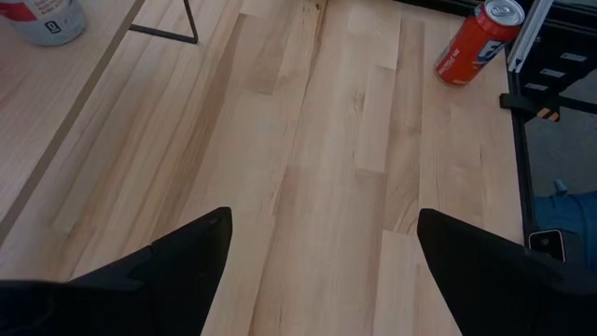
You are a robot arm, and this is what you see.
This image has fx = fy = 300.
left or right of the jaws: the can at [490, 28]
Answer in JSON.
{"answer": "right"}

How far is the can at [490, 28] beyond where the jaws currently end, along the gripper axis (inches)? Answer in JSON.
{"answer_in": 13.3}

